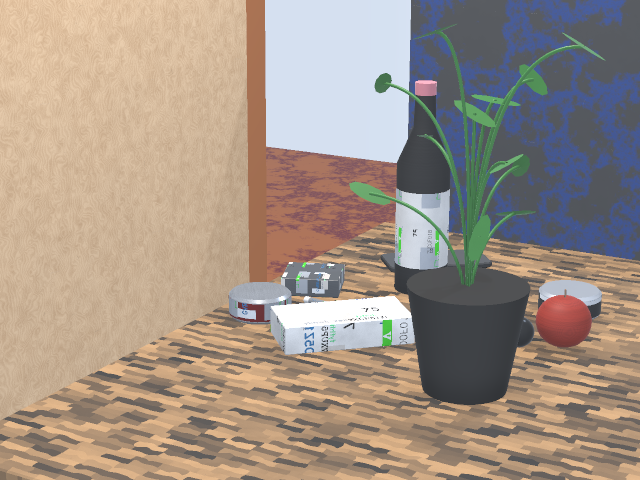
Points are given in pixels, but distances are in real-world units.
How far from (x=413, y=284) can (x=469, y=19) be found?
0.813 m

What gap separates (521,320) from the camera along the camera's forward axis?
1476 mm

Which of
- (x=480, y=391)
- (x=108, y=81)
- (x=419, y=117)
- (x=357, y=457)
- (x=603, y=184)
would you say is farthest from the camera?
(x=603, y=184)

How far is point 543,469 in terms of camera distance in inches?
52.23

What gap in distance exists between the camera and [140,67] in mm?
2033

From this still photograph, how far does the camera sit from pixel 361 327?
1.644 metres

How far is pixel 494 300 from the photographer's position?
4.733 feet

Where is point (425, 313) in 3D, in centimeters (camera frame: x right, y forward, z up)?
(11.9, 145.8, -8.3)

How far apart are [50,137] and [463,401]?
0.754 metres

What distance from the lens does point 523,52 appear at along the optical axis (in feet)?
7.033

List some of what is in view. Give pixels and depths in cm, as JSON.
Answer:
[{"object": "can", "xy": [257, 301], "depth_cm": 172.3}, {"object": "box", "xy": [314, 279], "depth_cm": 183.7}]

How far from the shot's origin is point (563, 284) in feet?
5.881

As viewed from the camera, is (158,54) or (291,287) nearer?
(291,287)

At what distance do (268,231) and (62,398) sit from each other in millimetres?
4099

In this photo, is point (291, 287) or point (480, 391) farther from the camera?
point (291, 287)

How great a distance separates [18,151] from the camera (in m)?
1.816

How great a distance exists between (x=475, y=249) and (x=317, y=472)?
12.23 inches

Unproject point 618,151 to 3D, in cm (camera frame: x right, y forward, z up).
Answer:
(48.4, 210.5, 14.4)
